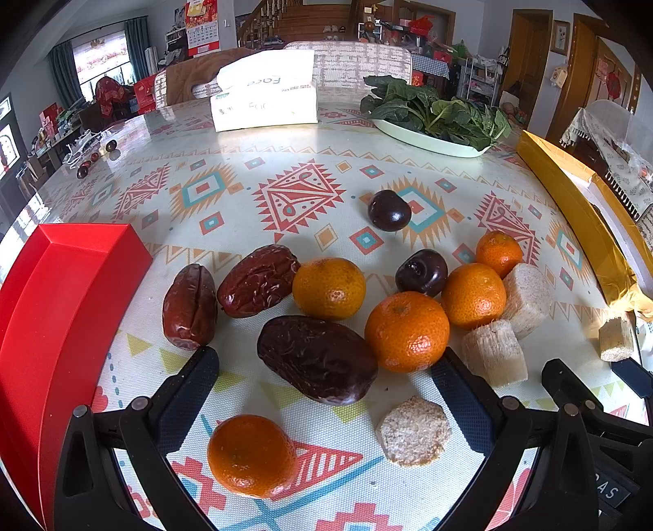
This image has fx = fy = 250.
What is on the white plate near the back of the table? Green leafy vegetables
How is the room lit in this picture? Bright, with daylight from a window
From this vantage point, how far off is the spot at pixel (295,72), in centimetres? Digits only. 24.8
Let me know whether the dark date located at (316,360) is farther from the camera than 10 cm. No
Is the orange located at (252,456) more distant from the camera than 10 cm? No
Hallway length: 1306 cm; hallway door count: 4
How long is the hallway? The hallway is 1306 cm long.
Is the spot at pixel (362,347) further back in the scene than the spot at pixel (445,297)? No
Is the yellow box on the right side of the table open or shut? The yellow box is open.
